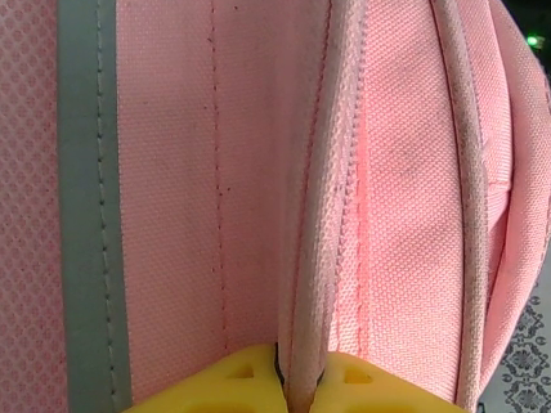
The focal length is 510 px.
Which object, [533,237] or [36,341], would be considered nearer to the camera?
[36,341]

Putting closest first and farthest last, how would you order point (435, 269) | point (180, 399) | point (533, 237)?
point (180, 399)
point (435, 269)
point (533, 237)

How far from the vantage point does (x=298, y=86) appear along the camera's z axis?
3.36 inches

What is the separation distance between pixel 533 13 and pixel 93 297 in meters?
0.304

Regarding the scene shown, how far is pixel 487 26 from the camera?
0.137m

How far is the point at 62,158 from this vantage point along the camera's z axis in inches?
3.60

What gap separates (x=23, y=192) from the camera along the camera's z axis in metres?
0.092

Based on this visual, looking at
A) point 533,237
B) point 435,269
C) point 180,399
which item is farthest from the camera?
point 533,237

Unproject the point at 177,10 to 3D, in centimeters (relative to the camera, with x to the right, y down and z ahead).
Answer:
(-1.9, -3.8, 9.8)

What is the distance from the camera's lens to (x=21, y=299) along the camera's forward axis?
0.305 ft

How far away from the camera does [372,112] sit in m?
0.113

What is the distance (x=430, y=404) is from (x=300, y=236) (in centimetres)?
3.1

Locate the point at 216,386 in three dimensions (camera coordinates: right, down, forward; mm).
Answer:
(-9, 27, 77)

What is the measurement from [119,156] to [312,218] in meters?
0.039

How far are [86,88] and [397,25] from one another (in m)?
0.068

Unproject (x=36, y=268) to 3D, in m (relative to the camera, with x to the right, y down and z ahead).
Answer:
(-0.043, 0.011, 0.093)

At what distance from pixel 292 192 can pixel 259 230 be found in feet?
0.060

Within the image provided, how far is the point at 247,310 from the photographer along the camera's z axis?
10.1 cm

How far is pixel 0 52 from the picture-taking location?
3.53 inches

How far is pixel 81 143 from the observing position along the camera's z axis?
0.303ft

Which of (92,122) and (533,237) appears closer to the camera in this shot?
(92,122)

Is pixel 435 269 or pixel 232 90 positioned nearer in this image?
pixel 232 90

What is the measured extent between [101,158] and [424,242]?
0.247 ft
